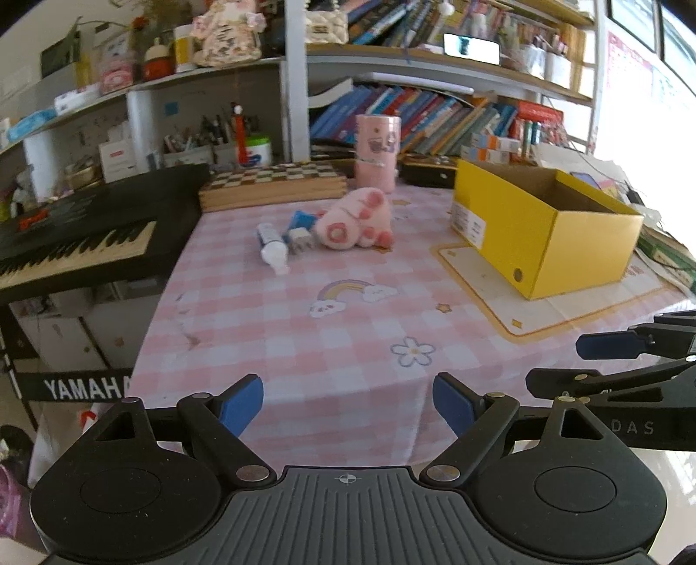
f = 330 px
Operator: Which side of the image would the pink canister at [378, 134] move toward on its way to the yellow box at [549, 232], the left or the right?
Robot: Right.
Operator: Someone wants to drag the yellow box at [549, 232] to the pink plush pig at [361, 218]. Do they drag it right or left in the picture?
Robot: Left.
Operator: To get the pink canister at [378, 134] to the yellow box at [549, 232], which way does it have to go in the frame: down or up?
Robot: Down.
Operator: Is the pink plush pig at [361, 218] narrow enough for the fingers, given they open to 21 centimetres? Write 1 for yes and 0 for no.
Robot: 1
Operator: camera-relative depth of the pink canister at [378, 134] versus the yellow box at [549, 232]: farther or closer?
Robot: Farther.
